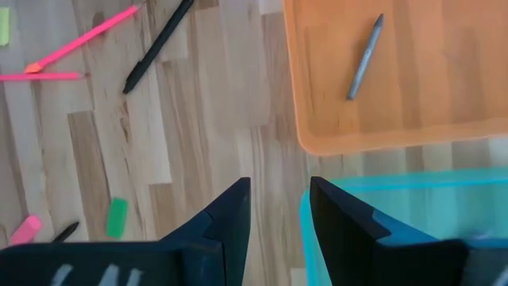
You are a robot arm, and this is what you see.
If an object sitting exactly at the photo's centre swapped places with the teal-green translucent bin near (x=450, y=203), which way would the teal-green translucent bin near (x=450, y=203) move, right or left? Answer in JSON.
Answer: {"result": "left"}
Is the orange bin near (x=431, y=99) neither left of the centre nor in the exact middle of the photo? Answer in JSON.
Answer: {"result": "yes"}
